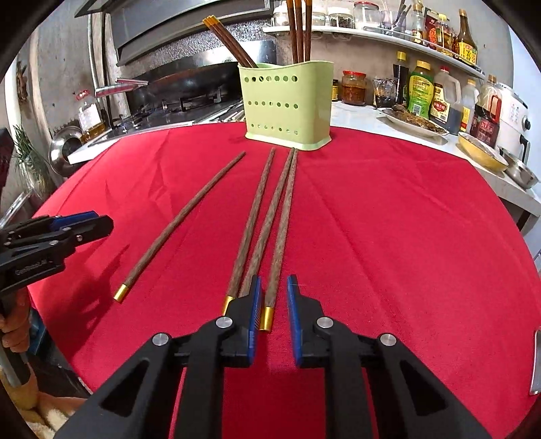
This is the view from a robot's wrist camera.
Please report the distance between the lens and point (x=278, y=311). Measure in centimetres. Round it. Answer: Depth: 13 centimetres.
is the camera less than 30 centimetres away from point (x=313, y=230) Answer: yes
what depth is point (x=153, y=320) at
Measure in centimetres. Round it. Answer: 12 centimetres from the camera.
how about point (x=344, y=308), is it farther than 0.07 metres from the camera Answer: yes
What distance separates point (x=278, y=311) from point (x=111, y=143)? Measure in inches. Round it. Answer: Roughly 32 inches.
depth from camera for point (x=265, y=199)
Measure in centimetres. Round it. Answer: 21 centimetres from the camera.
